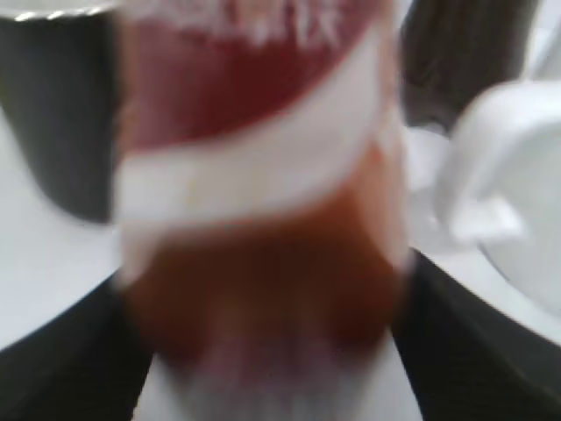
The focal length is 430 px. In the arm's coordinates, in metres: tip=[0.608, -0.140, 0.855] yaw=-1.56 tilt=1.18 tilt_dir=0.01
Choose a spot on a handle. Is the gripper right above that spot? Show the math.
Handle: at (514, 113)
Spot straight below the gripper: (278, 310)
Gap right in the image ≈ 0.064 m
Gap up in the image ≈ 0.029 m
Image right, in the arm's axes = (cos(yaw), sin(yaw)) = (cos(-1.56), sin(-1.56)) = (0.011, -1.000)
Image up, in the arm's axes = (-sin(yaw), cos(yaw)) = (1.000, 0.011)
Move = gap right × image right + gap up × image up = 0.064 × (0.011, -1.000) + 0.029 × (1.000, 0.011) = (0.030, -0.064) m
Target = tip + move = (0.608, -0.140) + (0.030, -0.064) = (0.638, -0.204) m
Length of the move = √(0.030² + (-0.064)²) = 0.071 m
Lined up (within 0.02 m)? 0.071 ≥ 0.02, so no
